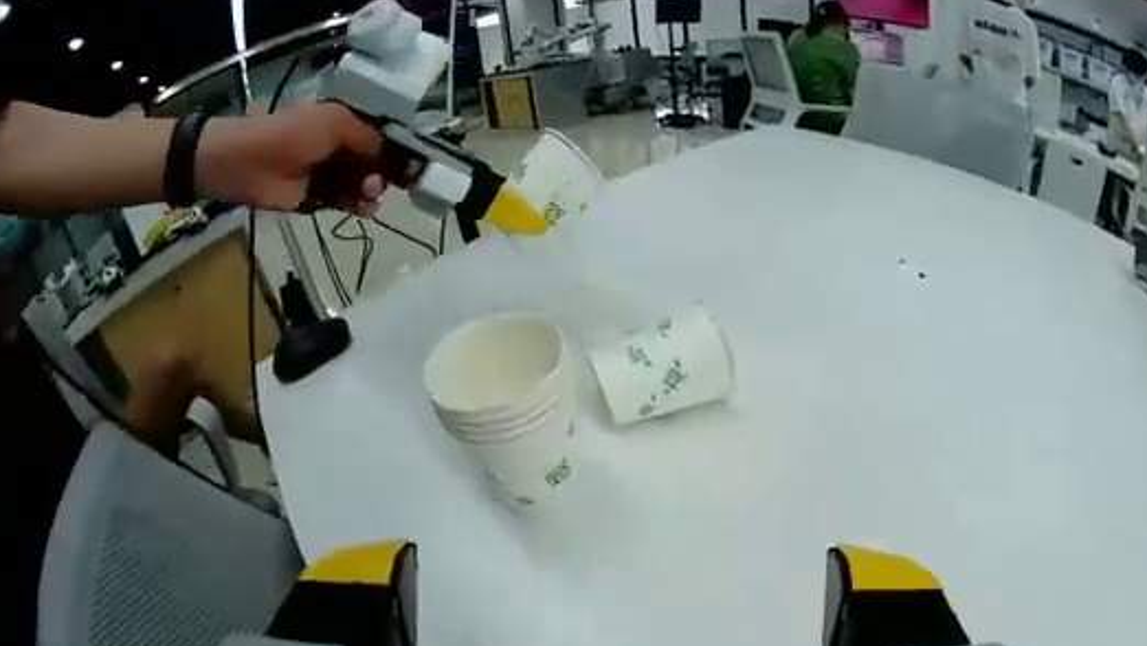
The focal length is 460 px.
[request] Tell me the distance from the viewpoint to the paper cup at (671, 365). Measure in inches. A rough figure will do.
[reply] Roughly 11 in.
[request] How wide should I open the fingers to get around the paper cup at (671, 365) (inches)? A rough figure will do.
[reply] roughly 2 in
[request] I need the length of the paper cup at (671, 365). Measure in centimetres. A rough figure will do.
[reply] 8 cm end to end.
